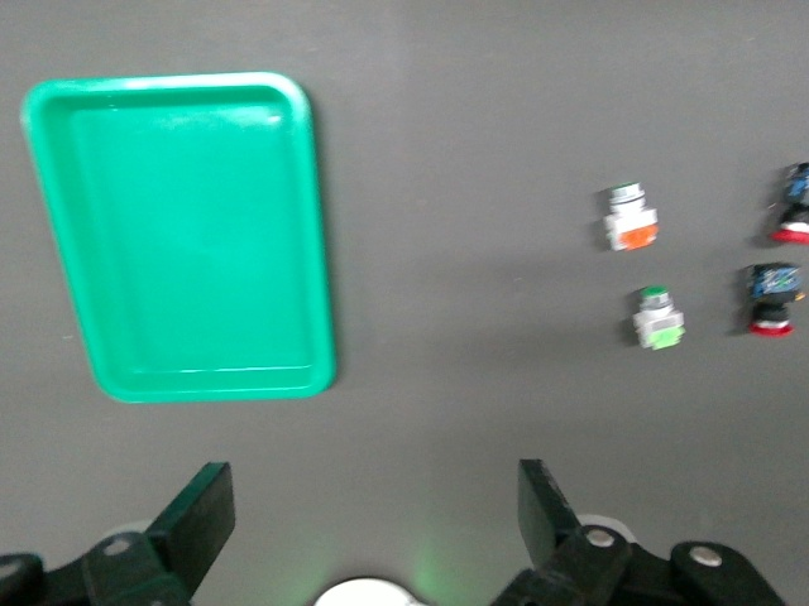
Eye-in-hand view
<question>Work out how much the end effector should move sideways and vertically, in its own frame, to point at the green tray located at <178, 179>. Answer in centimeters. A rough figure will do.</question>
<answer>Go 22 cm to the left and 16 cm up.</answer>
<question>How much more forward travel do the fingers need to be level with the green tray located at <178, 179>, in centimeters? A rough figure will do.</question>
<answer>The green tray located at <178, 179>: 34 cm.</answer>
